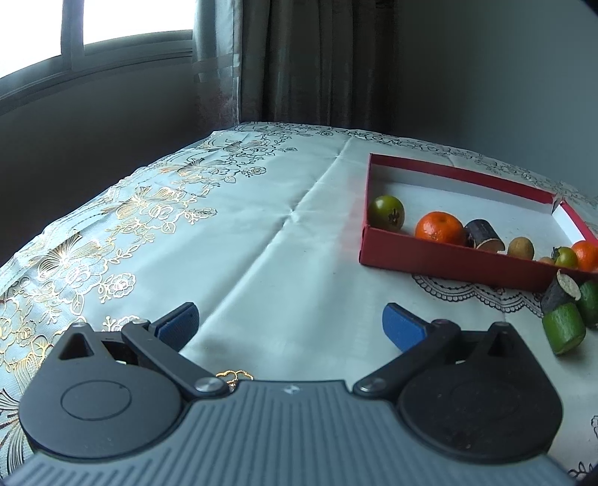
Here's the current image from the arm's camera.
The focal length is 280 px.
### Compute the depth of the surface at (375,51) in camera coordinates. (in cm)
roughly 100.8 centimeters

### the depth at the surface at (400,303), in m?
roughly 0.182 meters

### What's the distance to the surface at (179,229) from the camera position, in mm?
roughly 255 millimeters

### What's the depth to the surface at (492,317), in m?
roughly 0.163 meters

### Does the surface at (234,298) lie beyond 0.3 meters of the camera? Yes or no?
no

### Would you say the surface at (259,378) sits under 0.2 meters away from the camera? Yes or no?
yes

